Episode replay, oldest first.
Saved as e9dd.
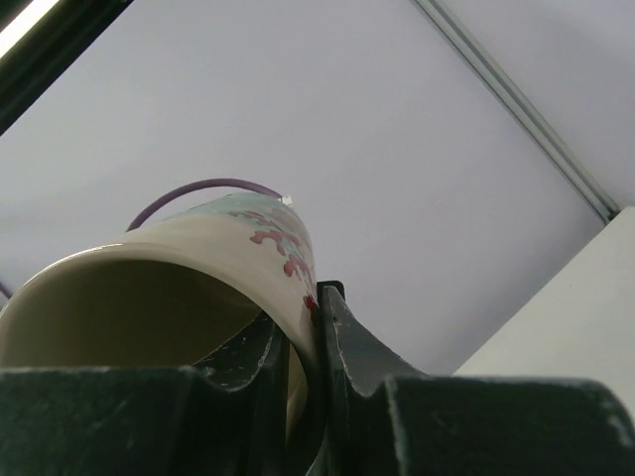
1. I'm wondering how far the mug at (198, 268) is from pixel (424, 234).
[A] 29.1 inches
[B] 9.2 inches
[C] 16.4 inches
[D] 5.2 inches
A
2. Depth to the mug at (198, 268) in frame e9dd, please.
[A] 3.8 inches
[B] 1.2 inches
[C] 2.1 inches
A
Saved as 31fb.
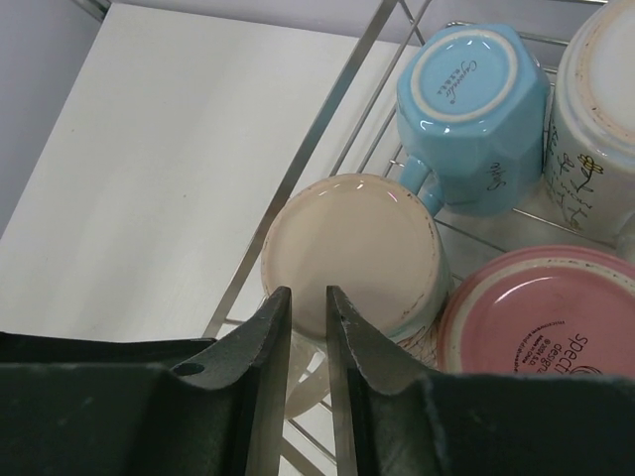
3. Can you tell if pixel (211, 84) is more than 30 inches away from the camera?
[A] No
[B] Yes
A
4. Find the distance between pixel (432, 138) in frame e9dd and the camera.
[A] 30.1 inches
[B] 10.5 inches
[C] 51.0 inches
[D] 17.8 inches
A
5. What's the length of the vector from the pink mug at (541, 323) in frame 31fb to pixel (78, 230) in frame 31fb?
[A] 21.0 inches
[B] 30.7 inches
A
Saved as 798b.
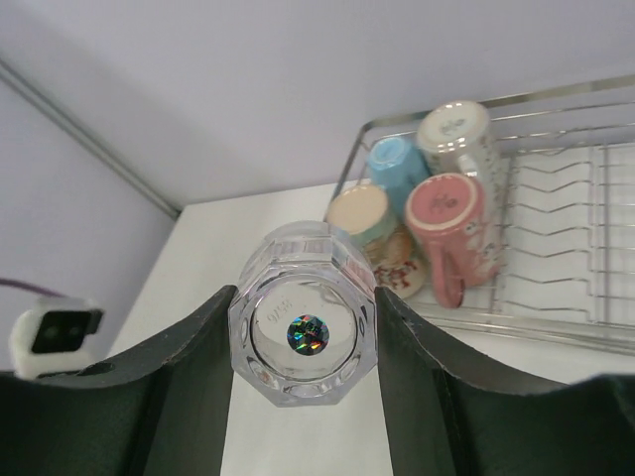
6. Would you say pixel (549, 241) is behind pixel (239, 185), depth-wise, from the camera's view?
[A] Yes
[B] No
B
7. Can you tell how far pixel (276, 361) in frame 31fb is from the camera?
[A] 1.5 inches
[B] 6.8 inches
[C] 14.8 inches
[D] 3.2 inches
D
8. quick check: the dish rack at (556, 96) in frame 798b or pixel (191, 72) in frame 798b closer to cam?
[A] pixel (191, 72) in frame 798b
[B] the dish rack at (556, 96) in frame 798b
B
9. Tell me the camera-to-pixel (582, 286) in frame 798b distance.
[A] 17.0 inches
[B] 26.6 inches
A
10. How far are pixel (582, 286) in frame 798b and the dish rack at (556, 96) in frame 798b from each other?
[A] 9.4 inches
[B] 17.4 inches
A
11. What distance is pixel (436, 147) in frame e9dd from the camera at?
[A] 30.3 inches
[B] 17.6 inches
A
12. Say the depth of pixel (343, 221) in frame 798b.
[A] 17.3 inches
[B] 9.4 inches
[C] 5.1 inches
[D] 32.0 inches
A
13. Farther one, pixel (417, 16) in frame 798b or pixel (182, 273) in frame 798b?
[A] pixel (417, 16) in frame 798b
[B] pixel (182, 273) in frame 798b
B
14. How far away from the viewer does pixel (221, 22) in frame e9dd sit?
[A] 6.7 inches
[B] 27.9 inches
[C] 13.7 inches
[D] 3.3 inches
B
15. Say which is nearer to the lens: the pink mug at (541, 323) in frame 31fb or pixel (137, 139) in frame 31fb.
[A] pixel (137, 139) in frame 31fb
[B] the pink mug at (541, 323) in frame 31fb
B
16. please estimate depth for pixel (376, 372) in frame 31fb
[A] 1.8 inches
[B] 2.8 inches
B
